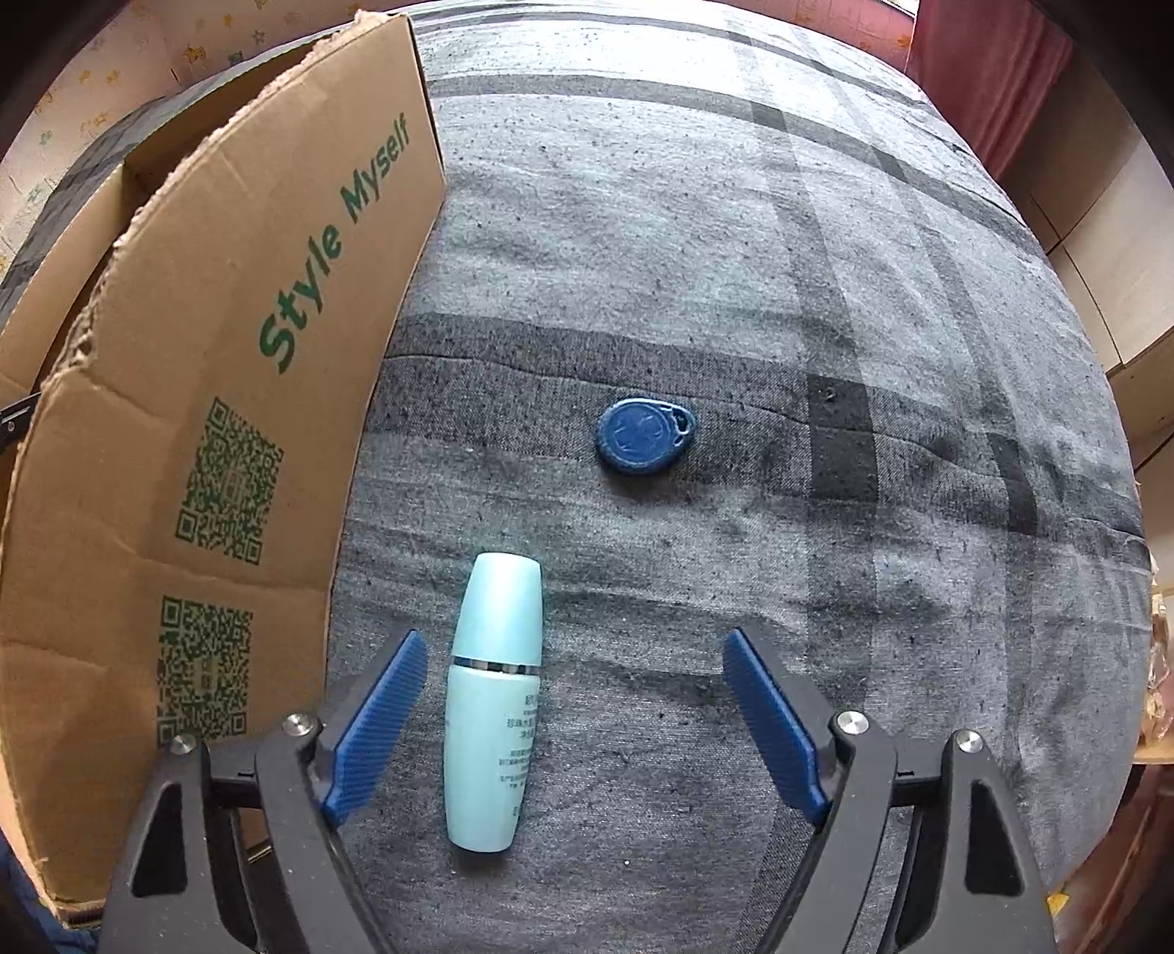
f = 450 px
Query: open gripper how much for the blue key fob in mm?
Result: 32
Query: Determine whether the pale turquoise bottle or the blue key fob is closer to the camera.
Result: pale turquoise bottle
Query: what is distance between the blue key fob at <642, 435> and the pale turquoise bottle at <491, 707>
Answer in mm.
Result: 95
